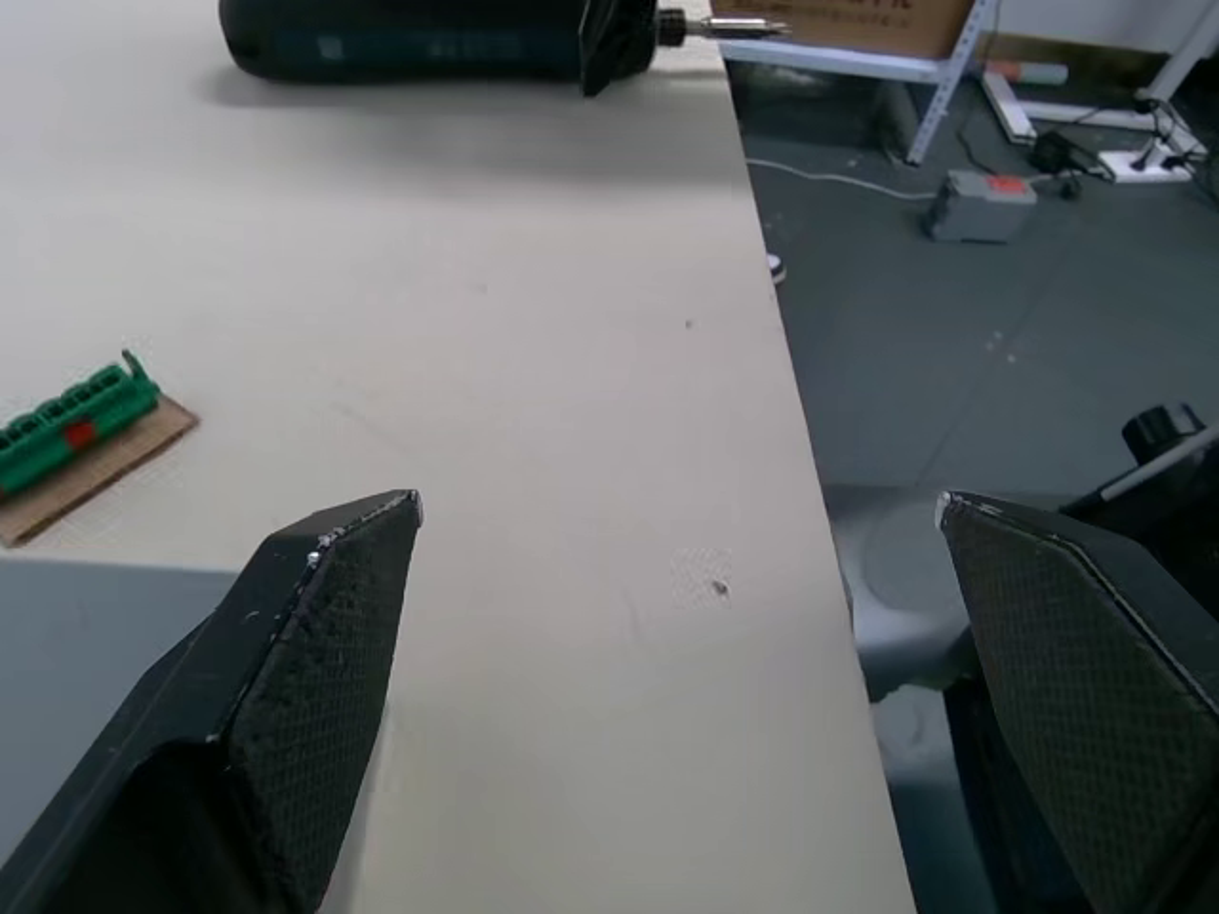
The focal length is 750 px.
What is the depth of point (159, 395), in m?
0.20
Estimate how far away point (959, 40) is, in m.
1.32
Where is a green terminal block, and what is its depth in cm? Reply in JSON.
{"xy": [103, 404], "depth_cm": 18.7}
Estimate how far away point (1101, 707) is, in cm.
6.9
